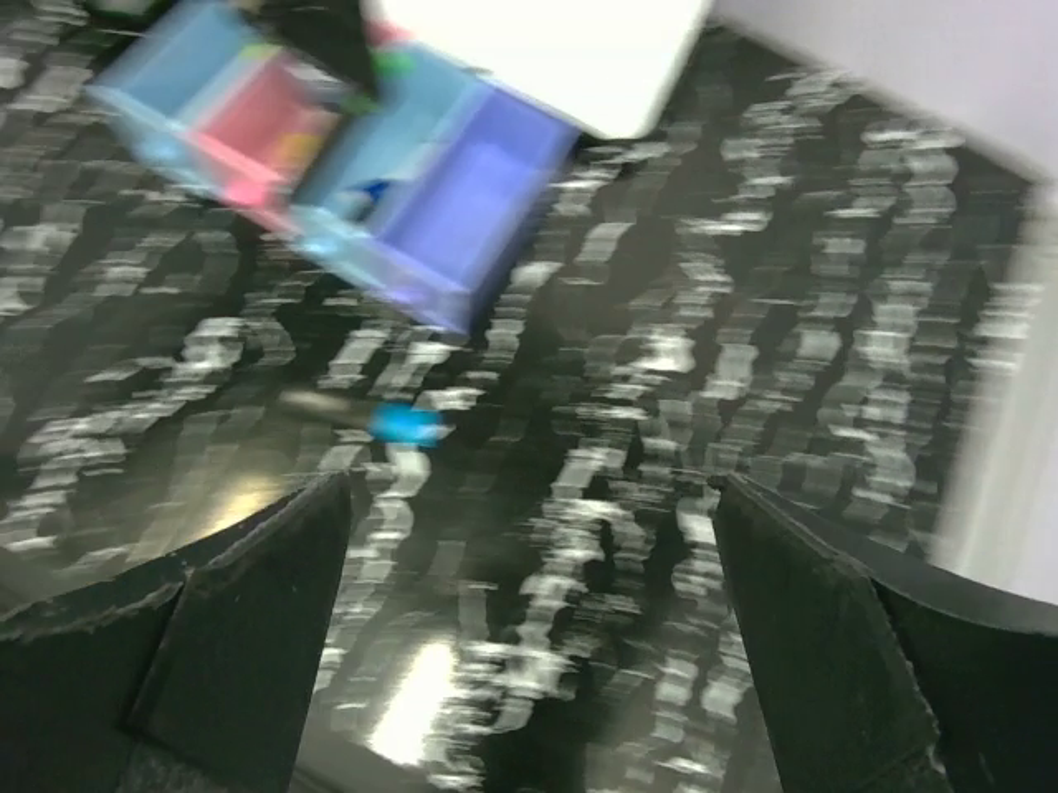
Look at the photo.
What's the physical length of the purple bin?
A. 95 mm
B. 185 mm
=> B
The purple bin: how wide?
A. 92 mm
B. 48 mm
=> A
Tell me how far into the scene the purple bin sits, measured from the camera.
A. 244 mm
B. 522 mm
C. 1117 mm
=> B
